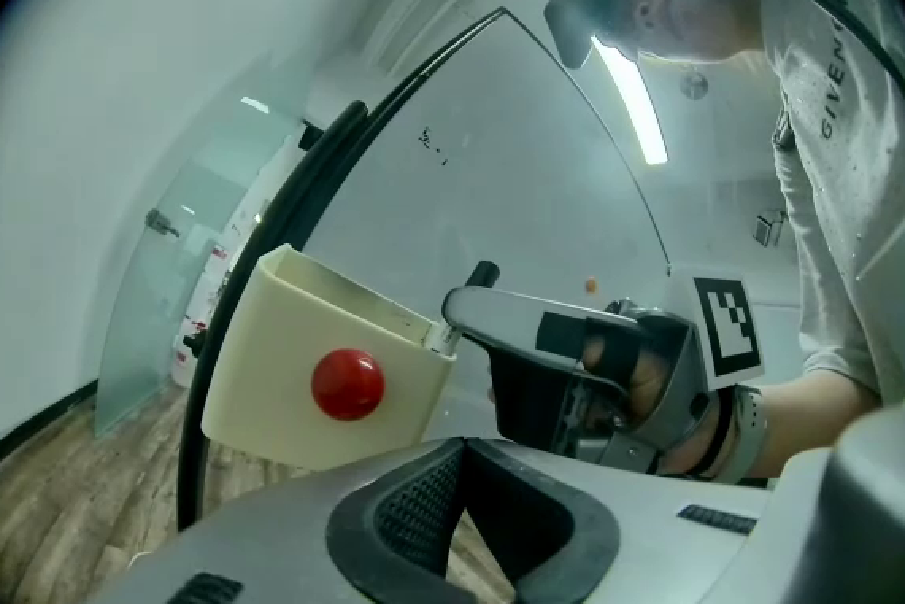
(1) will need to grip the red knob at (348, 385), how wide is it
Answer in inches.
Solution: 1.2 inches
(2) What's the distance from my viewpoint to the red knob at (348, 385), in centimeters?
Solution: 9.3 centimeters
